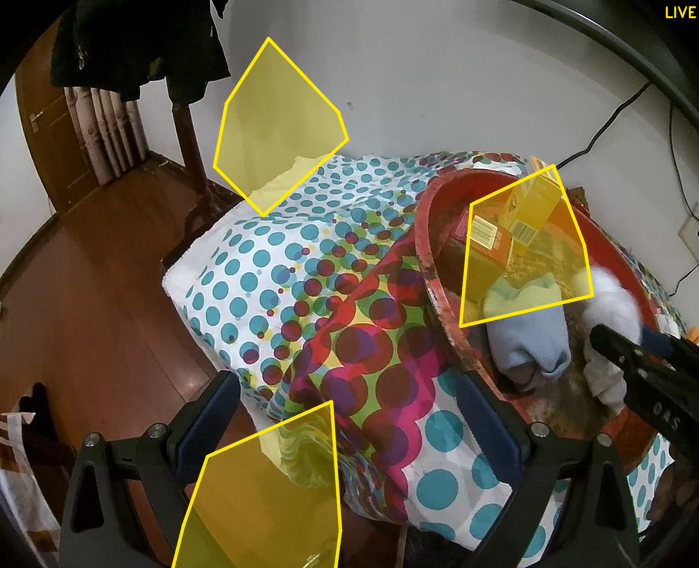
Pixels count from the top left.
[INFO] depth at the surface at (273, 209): 462 mm.
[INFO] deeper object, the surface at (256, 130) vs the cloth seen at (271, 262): The surface at (256, 130).
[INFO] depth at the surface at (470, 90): 334 mm.
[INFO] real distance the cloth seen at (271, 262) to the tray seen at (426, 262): 233 mm.
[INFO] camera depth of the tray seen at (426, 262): 151 mm.
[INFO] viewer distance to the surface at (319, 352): 159 mm.
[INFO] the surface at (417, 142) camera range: 478 mm.
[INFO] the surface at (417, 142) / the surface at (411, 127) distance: 34 mm.
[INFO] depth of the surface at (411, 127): 463 mm.
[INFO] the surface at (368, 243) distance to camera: 366 mm.
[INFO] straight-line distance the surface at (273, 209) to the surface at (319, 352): 379 mm.
